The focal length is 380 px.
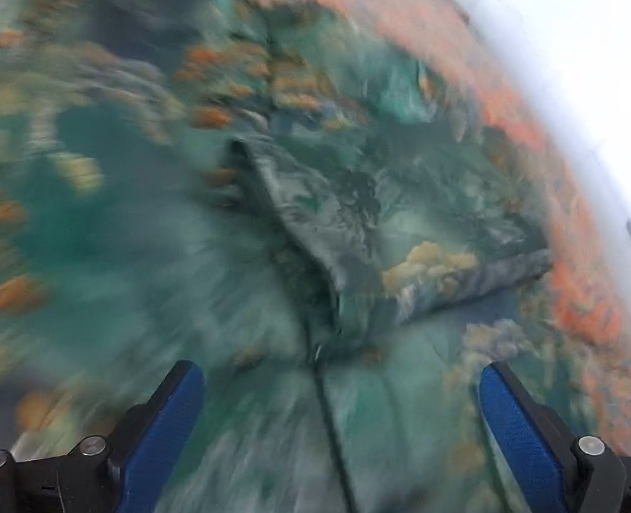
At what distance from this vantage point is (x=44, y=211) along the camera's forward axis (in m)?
0.167

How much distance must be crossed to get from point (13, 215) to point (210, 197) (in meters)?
0.122

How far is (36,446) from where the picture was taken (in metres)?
0.117

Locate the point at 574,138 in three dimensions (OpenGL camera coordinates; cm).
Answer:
(109.4, 51.2, -131.6)

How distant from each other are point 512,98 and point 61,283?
79.8 centimetres

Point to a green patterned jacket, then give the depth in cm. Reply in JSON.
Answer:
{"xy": [107, 197], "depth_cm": 19.4}

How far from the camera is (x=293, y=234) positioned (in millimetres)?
233

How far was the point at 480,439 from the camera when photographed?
0.721ft

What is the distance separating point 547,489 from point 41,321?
0.202m

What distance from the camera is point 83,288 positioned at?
16.5cm

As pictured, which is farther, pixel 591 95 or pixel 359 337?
pixel 591 95

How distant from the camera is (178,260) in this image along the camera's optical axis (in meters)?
0.200

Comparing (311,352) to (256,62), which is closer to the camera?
(311,352)

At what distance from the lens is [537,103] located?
4.841ft

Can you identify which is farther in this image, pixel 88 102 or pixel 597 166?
pixel 597 166

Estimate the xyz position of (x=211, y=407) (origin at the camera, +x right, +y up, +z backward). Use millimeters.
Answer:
(-50, -70, -167)

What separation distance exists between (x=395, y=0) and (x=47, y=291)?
87.5 centimetres

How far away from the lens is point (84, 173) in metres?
0.194
